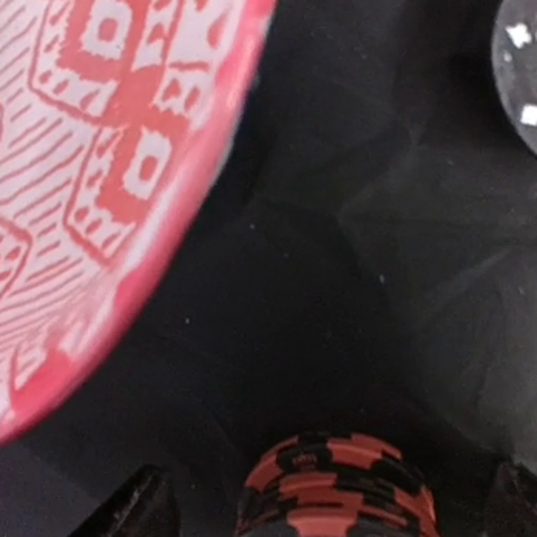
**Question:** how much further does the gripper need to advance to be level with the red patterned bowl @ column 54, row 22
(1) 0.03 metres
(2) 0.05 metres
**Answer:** 1

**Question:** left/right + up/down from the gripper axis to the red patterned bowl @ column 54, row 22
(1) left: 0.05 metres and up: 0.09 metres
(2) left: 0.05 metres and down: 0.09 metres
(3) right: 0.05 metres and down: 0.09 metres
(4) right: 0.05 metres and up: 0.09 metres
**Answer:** 1

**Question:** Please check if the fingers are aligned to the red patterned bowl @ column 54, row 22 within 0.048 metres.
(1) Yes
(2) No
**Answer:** 2

